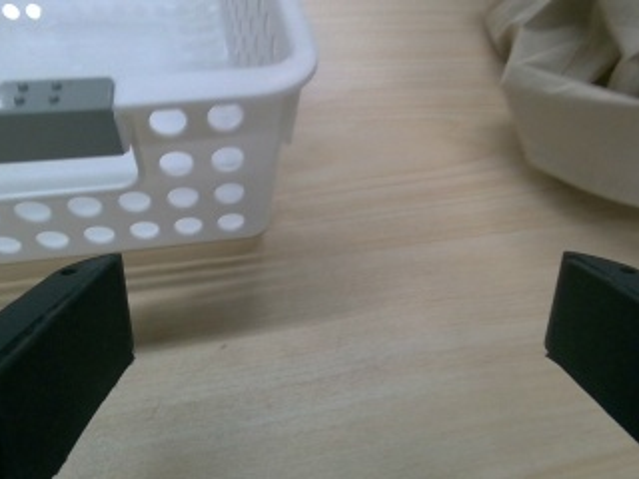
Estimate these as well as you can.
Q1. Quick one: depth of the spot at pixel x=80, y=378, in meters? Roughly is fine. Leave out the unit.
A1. 0.07

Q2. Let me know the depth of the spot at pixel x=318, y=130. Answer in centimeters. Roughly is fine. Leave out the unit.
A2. 20

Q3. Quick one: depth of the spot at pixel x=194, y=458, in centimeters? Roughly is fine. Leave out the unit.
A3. 12

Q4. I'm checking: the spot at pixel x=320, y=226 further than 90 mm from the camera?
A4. yes

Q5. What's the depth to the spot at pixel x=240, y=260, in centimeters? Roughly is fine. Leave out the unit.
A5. 16

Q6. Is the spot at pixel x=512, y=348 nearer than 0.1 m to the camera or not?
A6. no

